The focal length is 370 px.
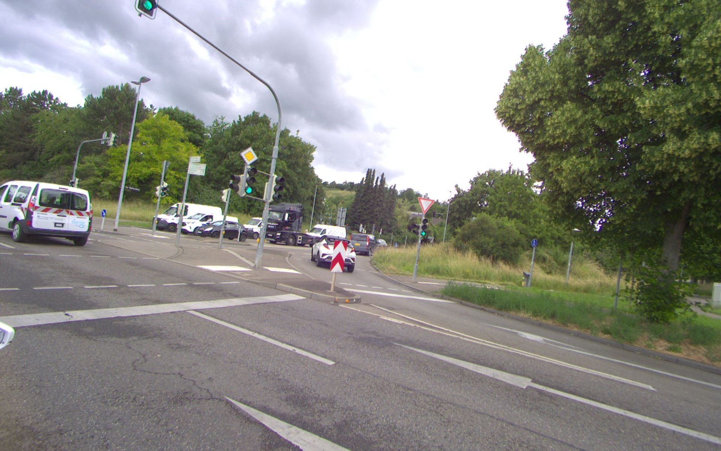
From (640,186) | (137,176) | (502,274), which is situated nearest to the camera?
(640,186)

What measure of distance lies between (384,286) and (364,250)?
57.7 feet

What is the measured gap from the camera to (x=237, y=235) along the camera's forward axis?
29095 mm

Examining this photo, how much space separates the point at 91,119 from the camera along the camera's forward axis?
153ft

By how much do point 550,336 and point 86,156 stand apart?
5118 centimetres

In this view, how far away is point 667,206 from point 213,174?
180 ft

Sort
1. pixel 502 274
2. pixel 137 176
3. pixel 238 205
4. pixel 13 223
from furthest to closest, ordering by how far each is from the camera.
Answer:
1. pixel 238 205
2. pixel 137 176
3. pixel 502 274
4. pixel 13 223

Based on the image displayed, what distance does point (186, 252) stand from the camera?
48.1 feet

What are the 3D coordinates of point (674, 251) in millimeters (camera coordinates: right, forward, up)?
(8604, 10208, -411)

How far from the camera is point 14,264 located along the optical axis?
7.73 m

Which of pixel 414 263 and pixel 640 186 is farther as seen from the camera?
pixel 414 263

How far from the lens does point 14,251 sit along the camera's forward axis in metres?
9.14

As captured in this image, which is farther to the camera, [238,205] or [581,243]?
[238,205]

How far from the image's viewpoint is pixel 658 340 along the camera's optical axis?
919cm

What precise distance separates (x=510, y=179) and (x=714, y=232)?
26926 mm

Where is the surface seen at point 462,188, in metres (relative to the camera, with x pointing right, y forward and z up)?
(12.17, 45.20, 5.47)

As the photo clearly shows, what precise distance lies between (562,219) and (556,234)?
2450 centimetres

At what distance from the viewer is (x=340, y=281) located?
1298cm

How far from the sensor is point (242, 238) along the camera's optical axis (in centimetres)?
2975

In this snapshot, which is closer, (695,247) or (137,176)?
(695,247)

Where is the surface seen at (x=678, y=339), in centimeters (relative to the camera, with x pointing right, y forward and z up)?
(770, 904, -245)

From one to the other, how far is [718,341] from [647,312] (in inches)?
61.4

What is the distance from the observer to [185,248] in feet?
53.4
